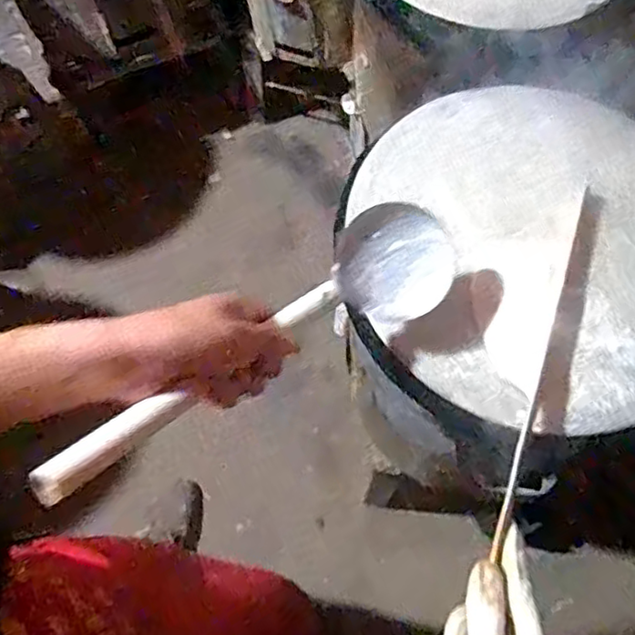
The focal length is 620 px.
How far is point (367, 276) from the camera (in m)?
0.391
